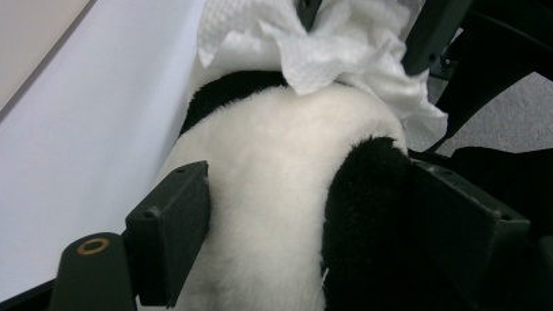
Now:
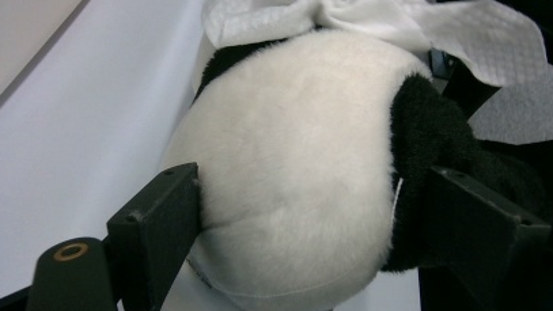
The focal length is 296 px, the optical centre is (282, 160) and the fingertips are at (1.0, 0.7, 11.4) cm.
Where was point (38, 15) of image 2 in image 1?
[41, 24]
